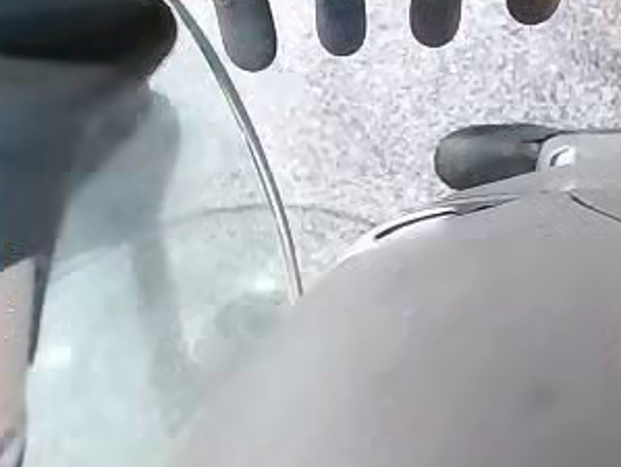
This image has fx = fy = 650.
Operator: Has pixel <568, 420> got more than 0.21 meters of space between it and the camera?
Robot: no
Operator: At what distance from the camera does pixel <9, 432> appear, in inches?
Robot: Depth: 3.1 inches.
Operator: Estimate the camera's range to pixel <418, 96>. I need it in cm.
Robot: Pixel <418, 96> sits about 65.2 centimeters away.
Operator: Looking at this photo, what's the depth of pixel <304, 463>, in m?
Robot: Roughly 0.105 meters.
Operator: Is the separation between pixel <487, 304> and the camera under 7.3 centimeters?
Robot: no
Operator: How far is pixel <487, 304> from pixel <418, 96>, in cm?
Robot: My estimate is 55.6 centimeters.
